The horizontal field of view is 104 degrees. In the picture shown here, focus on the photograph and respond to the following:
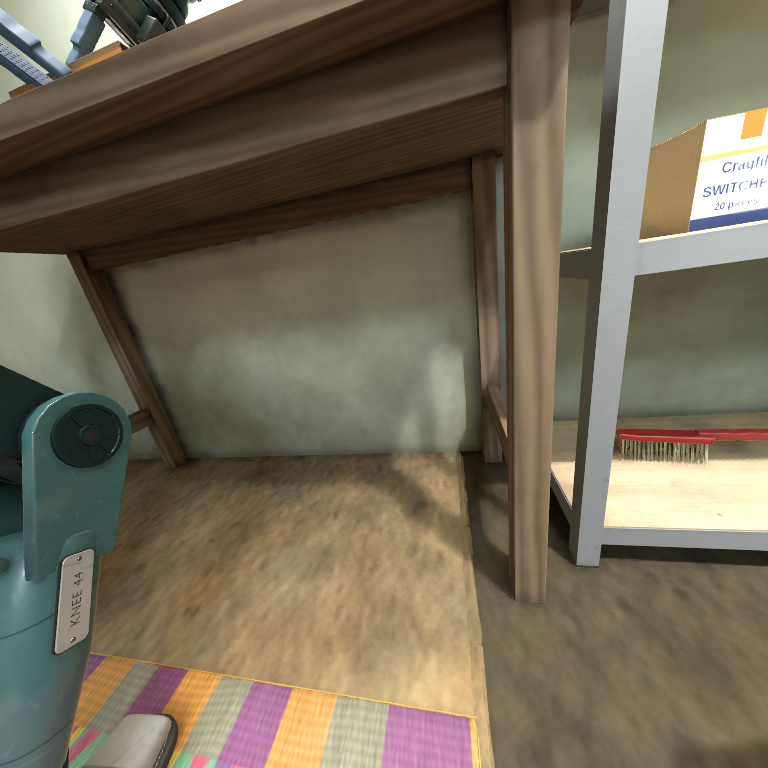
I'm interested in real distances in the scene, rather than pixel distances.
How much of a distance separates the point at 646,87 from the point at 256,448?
125.9 cm

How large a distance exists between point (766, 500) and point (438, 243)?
2.699ft

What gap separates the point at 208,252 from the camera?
89.3 cm

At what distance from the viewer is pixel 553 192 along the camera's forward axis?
1.009 feet

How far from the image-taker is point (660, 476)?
0.615m

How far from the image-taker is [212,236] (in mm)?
819

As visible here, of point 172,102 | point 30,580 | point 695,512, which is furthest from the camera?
point 695,512

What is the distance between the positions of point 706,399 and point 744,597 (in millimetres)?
511

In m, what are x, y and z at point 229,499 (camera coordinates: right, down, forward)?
(-0.483, 0.361, 0.924)

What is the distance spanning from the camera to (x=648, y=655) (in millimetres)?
431

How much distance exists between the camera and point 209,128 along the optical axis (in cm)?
35.8

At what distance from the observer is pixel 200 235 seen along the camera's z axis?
2.705ft

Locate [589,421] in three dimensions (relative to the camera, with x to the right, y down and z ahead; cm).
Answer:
(32.0, 5.8, 46.1)

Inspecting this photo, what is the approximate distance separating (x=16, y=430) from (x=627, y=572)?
0.906 metres

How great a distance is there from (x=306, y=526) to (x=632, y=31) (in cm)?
98.4

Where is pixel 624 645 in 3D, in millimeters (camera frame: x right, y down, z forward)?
(362, 394, 446)

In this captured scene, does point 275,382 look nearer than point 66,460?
No

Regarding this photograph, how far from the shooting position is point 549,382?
377mm

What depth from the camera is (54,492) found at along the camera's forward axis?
30.9cm

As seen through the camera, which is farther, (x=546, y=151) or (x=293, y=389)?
(x=293, y=389)

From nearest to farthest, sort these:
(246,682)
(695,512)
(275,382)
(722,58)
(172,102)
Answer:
1. (172,102)
2. (246,682)
3. (695,512)
4. (722,58)
5. (275,382)

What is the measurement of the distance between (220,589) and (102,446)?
46.1 cm

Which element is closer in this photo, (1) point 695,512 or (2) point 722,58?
(1) point 695,512
